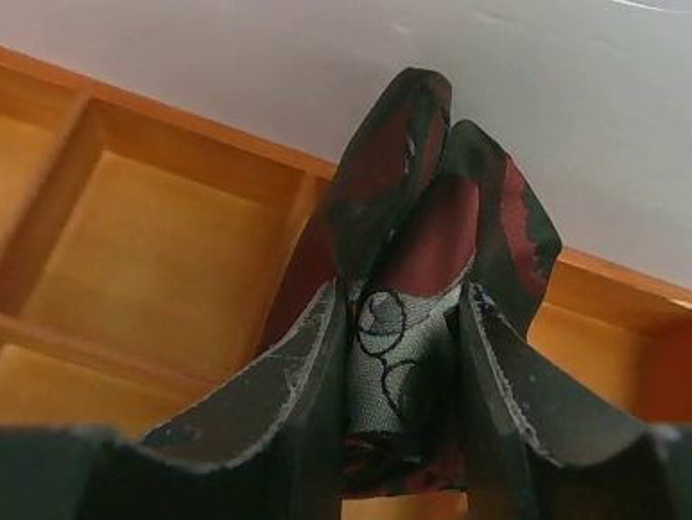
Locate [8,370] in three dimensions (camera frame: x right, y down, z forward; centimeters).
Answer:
(-11.9, 3.9, 26.5)

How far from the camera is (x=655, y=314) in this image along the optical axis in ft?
0.93

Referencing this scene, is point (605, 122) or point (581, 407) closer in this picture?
point (581, 407)

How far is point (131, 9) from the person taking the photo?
0.21 meters

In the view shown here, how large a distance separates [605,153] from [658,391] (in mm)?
131

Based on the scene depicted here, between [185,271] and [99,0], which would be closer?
[99,0]

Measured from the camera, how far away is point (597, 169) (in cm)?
21.1

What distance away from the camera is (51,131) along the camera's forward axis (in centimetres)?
29.2

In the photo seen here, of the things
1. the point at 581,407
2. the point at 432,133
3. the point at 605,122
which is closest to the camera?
the point at 581,407

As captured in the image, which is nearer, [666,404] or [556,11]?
[556,11]

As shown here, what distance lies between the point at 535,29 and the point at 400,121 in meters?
0.05

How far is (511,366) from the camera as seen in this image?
0.10 meters

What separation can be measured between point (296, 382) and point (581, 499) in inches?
2.08

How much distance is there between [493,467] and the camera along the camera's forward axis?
83 millimetres

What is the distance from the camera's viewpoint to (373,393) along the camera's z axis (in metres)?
0.12

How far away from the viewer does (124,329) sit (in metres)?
0.28

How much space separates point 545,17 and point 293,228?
12.3cm

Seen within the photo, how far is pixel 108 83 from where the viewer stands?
0.26 meters

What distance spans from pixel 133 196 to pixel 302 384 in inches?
8.60

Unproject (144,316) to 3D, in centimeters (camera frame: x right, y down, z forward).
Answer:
(-7.6, 2.1, 27.8)

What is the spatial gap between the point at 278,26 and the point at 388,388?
0.12 metres

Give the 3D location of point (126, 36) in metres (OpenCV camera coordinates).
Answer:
(-0.069, -0.071, 0.225)

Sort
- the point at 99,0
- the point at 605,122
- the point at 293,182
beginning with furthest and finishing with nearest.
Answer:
the point at 293,182 > the point at 99,0 > the point at 605,122
